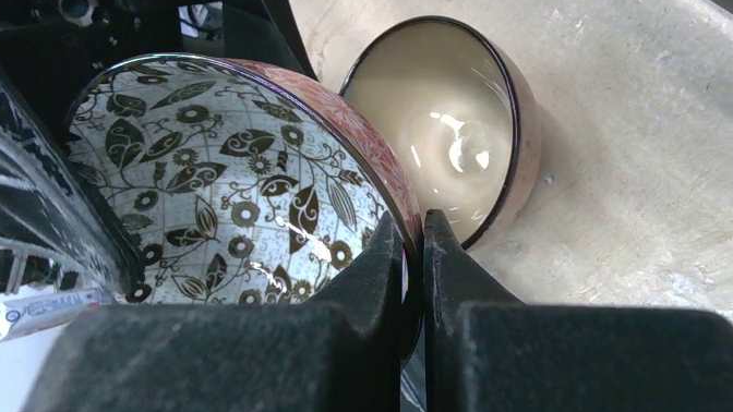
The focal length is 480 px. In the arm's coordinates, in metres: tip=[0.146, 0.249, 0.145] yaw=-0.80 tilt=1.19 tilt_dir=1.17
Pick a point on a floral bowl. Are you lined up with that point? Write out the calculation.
Floral bowl: pixel (241, 168)
Going straight down, the gripper lands at: (592, 223)
Gap right in the image ≈ -0.049 m
Gap up in the image ≈ 0.017 m
Image right, in the arm's axes = (cos(yaw), sin(yaw)) = (cos(-0.80), sin(-0.80)) = (0.697, -0.717)
Image up, in the arm's axes = (-sin(yaw), cos(yaw)) = (0.717, 0.697)
Move = gap right × image right + gap up × image up = -0.049 × (0.697, -0.717) + 0.017 × (0.717, 0.697) = (-0.022, 0.047) m
Goal = tip + move = (0.146, 0.249) + (-0.022, 0.047) = (0.124, 0.296) m
Length of the move = √((-0.022)² + 0.047²) = 0.052 m
Lined up (within 0.02 m)? 0.052 ≥ 0.02, so no
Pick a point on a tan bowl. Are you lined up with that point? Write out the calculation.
Tan bowl: pixel (437, 88)
Going straight down, the gripper lands at: (592, 223)
Gap right in the image ≈ -0.079 m
Gap up in the image ≈ 0.082 m
Image right, in the arm's axes = (cos(yaw), sin(yaw)) = (cos(-0.80), sin(-0.80)) = (0.697, -0.717)
Image up, in the arm's axes = (-sin(yaw), cos(yaw)) = (0.717, 0.697)
Move = gap right × image right + gap up × image up = -0.079 × (0.697, -0.717) + 0.082 × (0.717, 0.697) = (0.004, 0.114) m
Goal = tip + move = (0.146, 0.249) + (0.004, 0.114) = (0.150, 0.363) m
Length of the move = √(0.004² + 0.114²) = 0.114 m
Lined up (within 0.02 m)? 0.114 ≥ 0.02, so no
